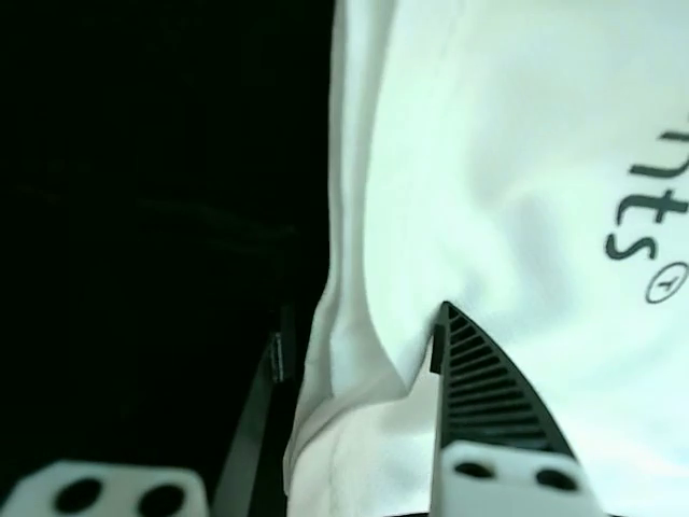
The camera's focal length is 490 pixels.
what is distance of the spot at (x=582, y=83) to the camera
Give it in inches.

Approx. 4.8 inches.

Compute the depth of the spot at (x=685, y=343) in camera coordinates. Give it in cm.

Approx. 15.7 centimeters.

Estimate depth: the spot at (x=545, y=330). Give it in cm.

Approx. 15.0 centimeters.

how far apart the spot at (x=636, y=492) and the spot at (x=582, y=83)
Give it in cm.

Approx. 14.8 centimeters.

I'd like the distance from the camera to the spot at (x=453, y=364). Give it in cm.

Approx. 10.5 centimeters.

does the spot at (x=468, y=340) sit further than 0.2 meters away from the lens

No.

